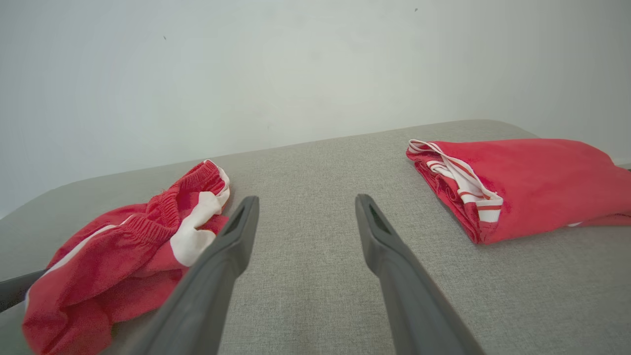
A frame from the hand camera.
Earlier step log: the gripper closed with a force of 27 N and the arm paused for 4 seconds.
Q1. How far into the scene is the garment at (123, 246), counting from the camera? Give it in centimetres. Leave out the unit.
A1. 19.2

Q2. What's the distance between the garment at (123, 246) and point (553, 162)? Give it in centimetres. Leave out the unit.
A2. 41.8

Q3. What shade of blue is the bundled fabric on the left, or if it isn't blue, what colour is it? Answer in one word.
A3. Red

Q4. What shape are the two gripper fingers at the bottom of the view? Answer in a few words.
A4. Long and tapered

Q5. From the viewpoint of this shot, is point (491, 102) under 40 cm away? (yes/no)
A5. No.

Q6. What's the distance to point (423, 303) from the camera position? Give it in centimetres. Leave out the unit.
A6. 6.3

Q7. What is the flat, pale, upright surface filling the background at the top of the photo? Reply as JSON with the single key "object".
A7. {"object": "wall"}

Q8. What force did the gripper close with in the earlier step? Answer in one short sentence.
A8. The gripper closed with a force of 27 N.

